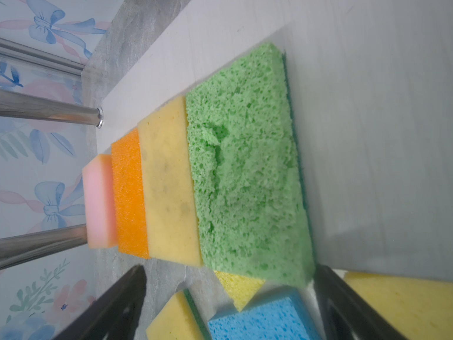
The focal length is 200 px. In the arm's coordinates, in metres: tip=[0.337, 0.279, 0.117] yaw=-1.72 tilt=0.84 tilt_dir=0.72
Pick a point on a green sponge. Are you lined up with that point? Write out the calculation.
Green sponge: pixel (255, 240)
Where the gripper would land if it went straight down: (258, 261)
Gap right in the picture ≈ -0.002 m
Gap up in the picture ≈ 0.011 m
Picture right, in the arm's axes = (cos(yaw), sin(yaw)) = (cos(-1.72), sin(-1.72)) = (-0.149, -0.989)
Picture up, in the arm's axes = (-sin(yaw), cos(yaw)) = (0.989, -0.149)
Move = gap right × picture right + gap up × picture up = -0.002 × (-0.149, -0.989) + 0.011 × (0.989, -0.149) = (0.011, 0.000) m
New position = tip + move = (0.337, 0.279) + (0.011, 0.000) = (0.348, 0.279) m
Distance to move = √(0.011² + 0.000²) = 0.011 m
Lined up (within 0.02 m)? 0.011 < 0.02, so yes
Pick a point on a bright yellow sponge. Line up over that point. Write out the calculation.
Bright yellow sponge: pixel (241, 287)
Where the gripper would land if it went straight down: (258, 261)
Gap right in the picture ≈ -0.063 m
Gap up in the picture ≈ -0.062 m
Picture right, in the arm's axes = (cos(yaw), sin(yaw)) = (cos(-1.72), sin(-1.72)) = (-0.149, -0.989)
Picture up, in the arm's axes = (-sin(yaw), cos(yaw)) = (0.989, -0.149)
Move = gap right × picture right + gap up × picture up = -0.063 × (-0.149, -0.989) + (-0.062) × (0.989, -0.149) = (-0.052, 0.072) m
New position = tip + move = (0.337, 0.279) + (-0.052, 0.072) = (0.285, 0.351) m
Distance to move = √((-0.052)² + 0.072²) = 0.089 m
Lined up already (within 0.02 m)? 0.089 ≥ 0.02, so no
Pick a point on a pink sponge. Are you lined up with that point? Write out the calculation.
Pink sponge: pixel (99, 205)
Where the gripper would land if it went straight down: (258, 261)
Gap right in the picture ≈ -0.212 m
Gap up in the picture ≈ 0.010 m
Picture right, in the arm's axes = (cos(yaw), sin(yaw)) = (cos(-1.72), sin(-1.72)) = (-0.149, -0.989)
Picture up, in the arm's axes = (-sin(yaw), cos(yaw)) = (0.989, -0.149)
Move = gap right × picture right + gap up × picture up = -0.212 × (-0.149, -0.989) + 0.010 × (0.989, -0.149) = (0.041, 0.208) m
New position = tip + move = (0.337, 0.279) + (0.041, 0.208) = (0.378, 0.487) m
Distance to move = √(0.041² + 0.208²) = 0.212 m
Lined up (within 0.02 m)? 0.212 ≥ 0.02, so no
